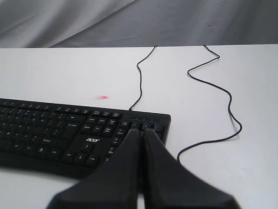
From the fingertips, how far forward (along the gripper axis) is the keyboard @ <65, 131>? Something like 22.1 cm.
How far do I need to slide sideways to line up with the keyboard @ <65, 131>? About 12.3 cm left.
